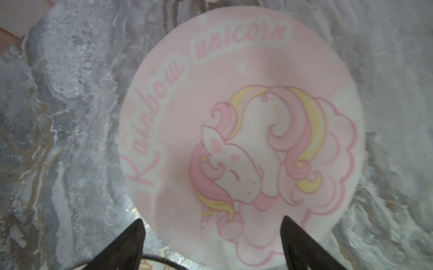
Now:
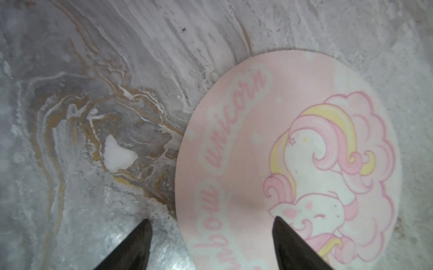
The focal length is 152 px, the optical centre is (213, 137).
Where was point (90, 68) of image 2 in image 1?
out of view
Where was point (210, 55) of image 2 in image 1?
out of view
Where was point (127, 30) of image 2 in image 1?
out of view
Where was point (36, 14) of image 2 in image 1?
out of view
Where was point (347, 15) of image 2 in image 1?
out of view
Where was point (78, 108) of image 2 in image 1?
out of view
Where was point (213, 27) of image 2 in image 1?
out of view
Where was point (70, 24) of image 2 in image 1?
out of view
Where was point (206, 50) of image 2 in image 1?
out of view
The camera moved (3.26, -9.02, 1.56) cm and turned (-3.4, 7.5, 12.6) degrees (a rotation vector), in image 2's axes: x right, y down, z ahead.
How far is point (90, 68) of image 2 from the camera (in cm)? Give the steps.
Match in image 1: out of view, so can't triangulate
Depth by eye ≈ 8.9 cm
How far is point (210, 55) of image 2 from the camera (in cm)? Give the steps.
Match in image 1: out of view, so can't triangulate
Depth by eye ≈ 9.9 cm
